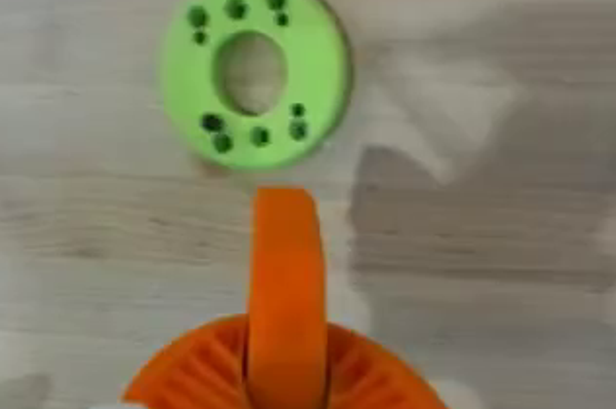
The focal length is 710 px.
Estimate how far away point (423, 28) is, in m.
0.328
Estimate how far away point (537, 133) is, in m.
0.329
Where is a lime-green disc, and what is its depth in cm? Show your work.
Location: (240, 2)
Opposite edges: (160, 71), (347, 71)
Size in pixels = 347 - 160 = 187 px
Actual size ~ 8.9 cm
Distance = focal length * actual size / size in pixels = 710 * 8.9 / 187 = 33.8 cm
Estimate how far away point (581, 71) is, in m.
0.319
